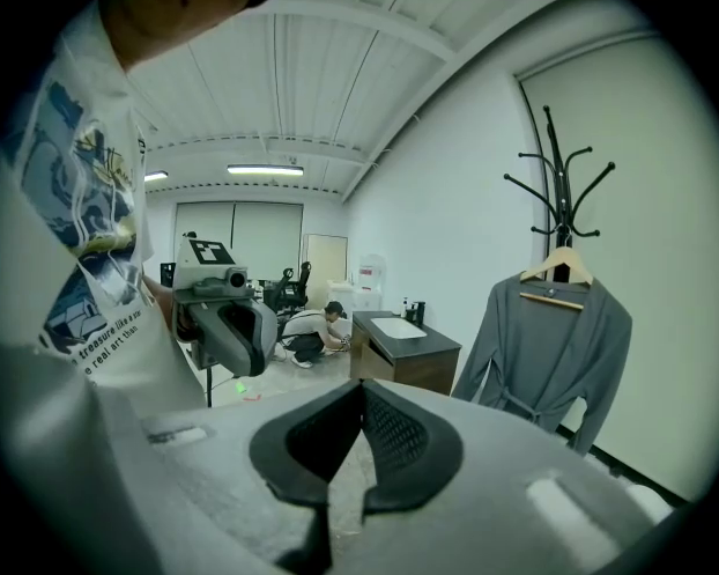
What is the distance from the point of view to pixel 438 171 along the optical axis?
45.01 inches

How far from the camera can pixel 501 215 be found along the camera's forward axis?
27.68 inches

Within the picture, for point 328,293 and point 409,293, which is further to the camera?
point 328,293

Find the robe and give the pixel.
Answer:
(558, 343)

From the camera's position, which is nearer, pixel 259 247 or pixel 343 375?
pixel 343 375

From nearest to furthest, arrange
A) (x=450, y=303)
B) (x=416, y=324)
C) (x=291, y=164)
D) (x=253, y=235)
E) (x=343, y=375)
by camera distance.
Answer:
(x=450, y=303) → (x=416, y=324) → (x=343, y=375) → (x=291, y=164) → (x=253, y=235)

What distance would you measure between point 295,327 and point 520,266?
6.095 ft

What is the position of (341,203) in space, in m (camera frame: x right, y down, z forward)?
(-0.476, -2.218, 4.316)

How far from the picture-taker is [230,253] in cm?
20.3

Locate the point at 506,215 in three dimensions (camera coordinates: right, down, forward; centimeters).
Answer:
(72.7, -35.8, 67.1)

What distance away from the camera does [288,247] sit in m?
4.24

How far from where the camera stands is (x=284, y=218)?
413.2cm

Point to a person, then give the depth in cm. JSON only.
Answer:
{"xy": [311, 329], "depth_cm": 171.2}

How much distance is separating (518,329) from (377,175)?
2.69 m

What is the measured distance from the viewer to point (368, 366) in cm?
109.4

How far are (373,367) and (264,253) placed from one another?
4.23 m

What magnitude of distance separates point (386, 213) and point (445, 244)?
1162 millimetres

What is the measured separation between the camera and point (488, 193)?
0.76 metres

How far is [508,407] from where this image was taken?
1.292 feet
